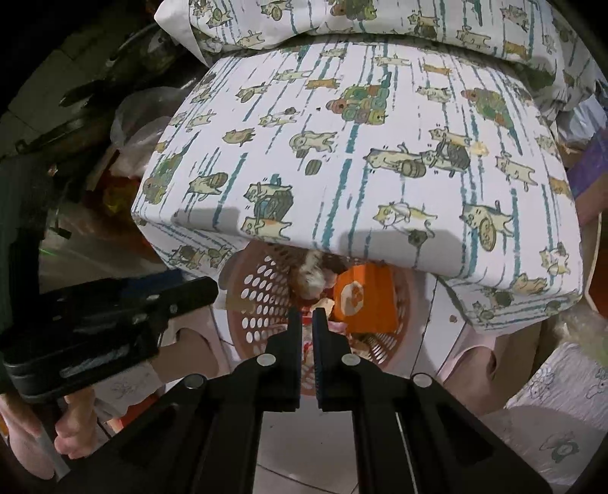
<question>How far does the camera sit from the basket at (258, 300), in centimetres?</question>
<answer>35.0 cm</answer>
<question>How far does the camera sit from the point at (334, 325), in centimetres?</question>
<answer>31.8 cm</answer>
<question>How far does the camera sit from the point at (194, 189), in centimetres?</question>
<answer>22.6 cm</answer>
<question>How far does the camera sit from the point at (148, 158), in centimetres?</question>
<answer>39.4 cm</answer>
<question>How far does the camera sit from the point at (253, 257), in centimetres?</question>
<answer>32.9 cm</answer>
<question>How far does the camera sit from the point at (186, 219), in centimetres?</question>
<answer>21.7 cm</answer>
